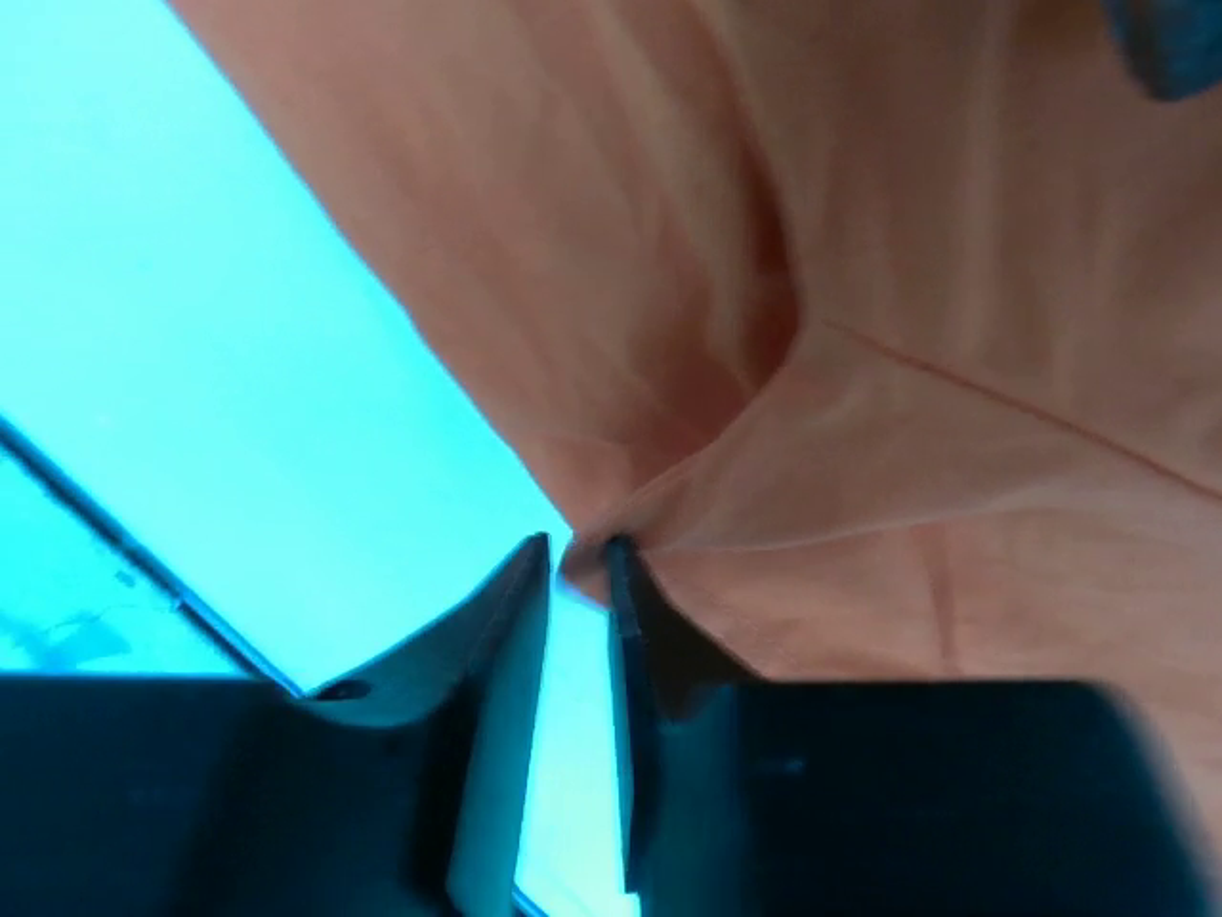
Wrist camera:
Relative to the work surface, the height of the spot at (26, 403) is 0.0 inches.
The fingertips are 1.4 inches off the work surface.
